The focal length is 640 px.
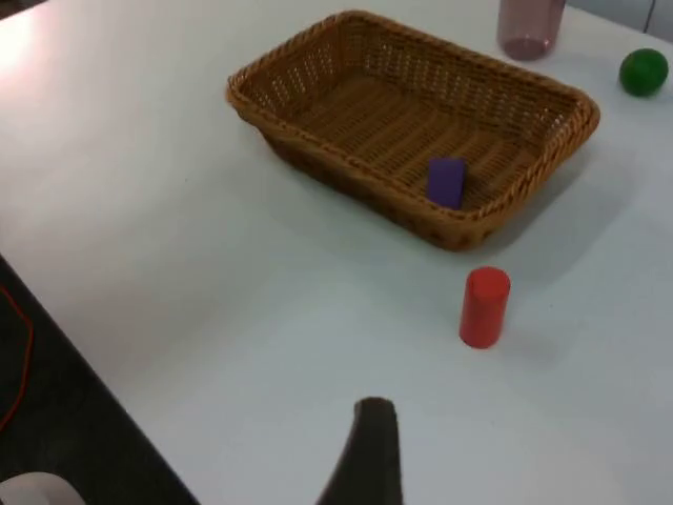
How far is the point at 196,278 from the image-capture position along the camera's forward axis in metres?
0.527

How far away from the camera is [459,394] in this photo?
0.441 meters

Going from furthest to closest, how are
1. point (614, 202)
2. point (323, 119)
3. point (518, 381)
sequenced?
1. point (323, 119)
2. point (614, 202)
3. point (518, 381)

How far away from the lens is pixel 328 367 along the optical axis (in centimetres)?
46.2

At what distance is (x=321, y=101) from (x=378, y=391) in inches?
13.39

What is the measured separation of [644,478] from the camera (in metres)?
0.396

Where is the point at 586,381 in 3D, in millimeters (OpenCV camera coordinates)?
(172, 76, 442)

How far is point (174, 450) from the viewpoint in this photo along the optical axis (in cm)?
42.7

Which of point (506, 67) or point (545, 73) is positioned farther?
point (545, 73)

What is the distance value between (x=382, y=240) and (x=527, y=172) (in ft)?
0.420

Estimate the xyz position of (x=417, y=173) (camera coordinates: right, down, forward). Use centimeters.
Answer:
(7.5, -8.9, 58.1)

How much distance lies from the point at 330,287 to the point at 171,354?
0.131 m

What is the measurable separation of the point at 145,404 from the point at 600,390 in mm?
313

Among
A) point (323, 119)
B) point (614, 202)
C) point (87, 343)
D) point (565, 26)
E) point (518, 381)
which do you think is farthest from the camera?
point (565, 26)

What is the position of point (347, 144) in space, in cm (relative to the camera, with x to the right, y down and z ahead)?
(1.2, -12.1, 61.5)

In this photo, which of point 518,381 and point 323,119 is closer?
point 518,381

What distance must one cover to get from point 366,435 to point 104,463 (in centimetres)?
128.0

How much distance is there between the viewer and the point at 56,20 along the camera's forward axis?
829 millimetres

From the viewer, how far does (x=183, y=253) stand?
0.546m

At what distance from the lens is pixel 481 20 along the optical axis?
0.769 m

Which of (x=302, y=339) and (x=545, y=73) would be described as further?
(x=545, y=73)

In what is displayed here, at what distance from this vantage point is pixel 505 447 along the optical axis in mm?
415

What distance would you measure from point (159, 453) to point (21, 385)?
110.2 cm
